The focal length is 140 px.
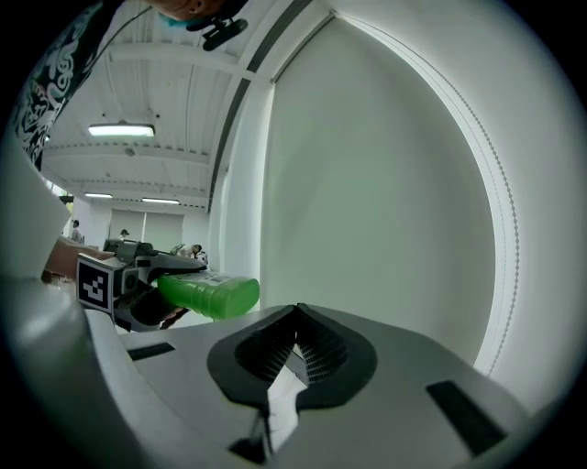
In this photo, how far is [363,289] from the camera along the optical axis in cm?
19.3

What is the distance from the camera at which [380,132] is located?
155 mm

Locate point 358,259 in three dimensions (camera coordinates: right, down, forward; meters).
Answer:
(0.099, 0.040, 0.202)

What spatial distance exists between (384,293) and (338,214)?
0.142 m

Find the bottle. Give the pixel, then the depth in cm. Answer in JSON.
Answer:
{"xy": [210, 296], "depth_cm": 11.6}

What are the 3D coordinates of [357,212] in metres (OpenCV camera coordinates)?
(0.096, -0.034, 0.201)

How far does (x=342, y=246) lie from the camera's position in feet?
0.738

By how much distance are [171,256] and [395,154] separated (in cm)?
34.8

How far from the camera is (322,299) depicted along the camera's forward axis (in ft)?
0.860

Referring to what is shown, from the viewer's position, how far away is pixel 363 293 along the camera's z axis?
193 mm

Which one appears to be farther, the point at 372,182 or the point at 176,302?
the point at 372,182

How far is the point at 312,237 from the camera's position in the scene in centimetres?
28.4

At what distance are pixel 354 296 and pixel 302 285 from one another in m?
0.137

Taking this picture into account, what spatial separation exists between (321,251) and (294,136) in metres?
0.296

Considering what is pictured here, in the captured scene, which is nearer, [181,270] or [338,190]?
[181,270]

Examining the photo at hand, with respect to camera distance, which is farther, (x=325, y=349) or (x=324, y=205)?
(x=324, y=205)

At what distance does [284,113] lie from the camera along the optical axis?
0.352m

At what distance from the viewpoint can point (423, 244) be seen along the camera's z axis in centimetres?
12.8
